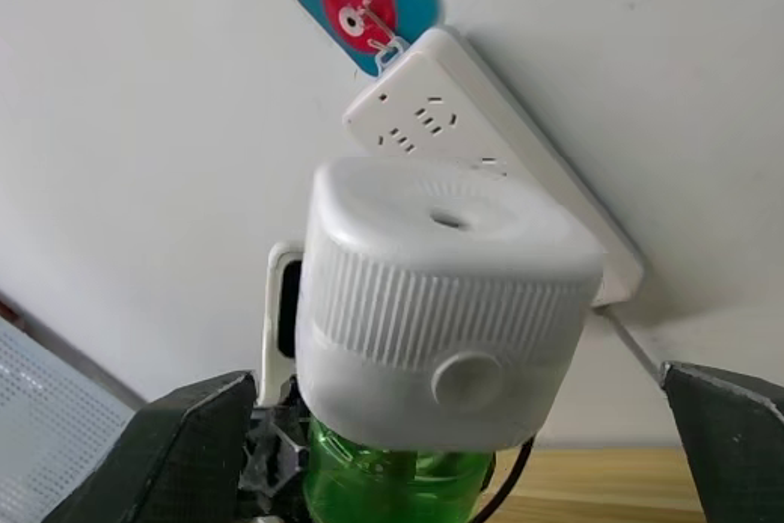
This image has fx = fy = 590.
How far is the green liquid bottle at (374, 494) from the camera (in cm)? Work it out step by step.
Real size ≈ 3.2 cm
Edges: (305, 481), (470, 513)
Size in the image = √((470 - 305)² + (513 - 481)²) = 168 px
Distance = focal length × real size / size in the image = 590 × 3.2 / 168 = 11.2 cm
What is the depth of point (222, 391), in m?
0.085
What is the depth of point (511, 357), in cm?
8.2
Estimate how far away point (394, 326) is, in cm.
7.7
